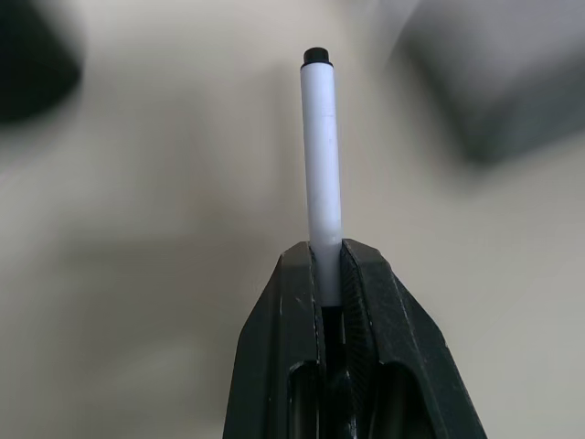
<question>Distance of the slim white-bodied marker near 322,165 from the lens? Tell me briefly.</question>
<answer>Depth: 9.2 cm.</answer>
<question>Need to know if the surface at 361,49 is further from the camera than the surface at 301,275. Reply YES or NO.</question>
<answer>YES.</answer>
<question>The surface at 336,285 and the surface at 380,306: which is further from the camera? Tell me briefly.</question>
<answer>I'd go with the surface at 336,285.</answer>
<question>Between the surface at 331,76 and the surface at 292,278, which is further from where the shot was taken? Tell me briefly.</question>
<answer>The surface at 331,76 is more distant.</answer>
<question>How distant is the surface at 457,172 from the slim white-bodied marker near 322,165? Tell me briefly.</question>
<answer>It's about 6.6 cm.</answer>
<question>Could you estimate how far the surface at 457,172 is from the camera? Tell me briefly.</question>
<answer>Its depth is about 13.1 cm.</answer>
<question>So how far is the surface at 361,49 from the surface at 380,306? Tell me briefly.</question>
<answer>My estimate is 11.8 cm.</answer>
